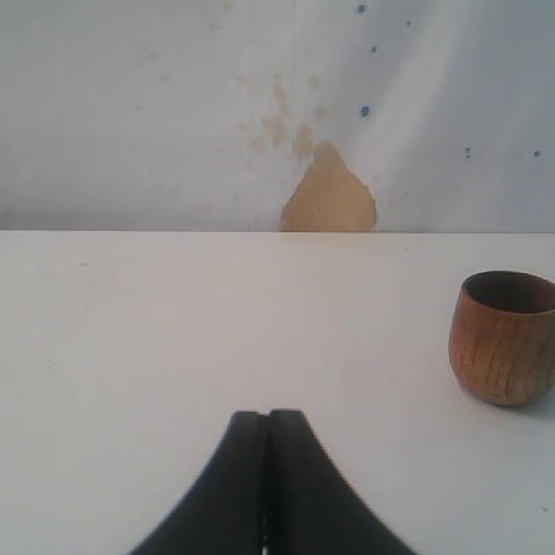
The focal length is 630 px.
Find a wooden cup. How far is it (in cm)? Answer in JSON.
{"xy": [509, 324], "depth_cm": 39.6}
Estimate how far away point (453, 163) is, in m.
0.73
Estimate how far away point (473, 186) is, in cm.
74.6
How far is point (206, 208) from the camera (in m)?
0.78
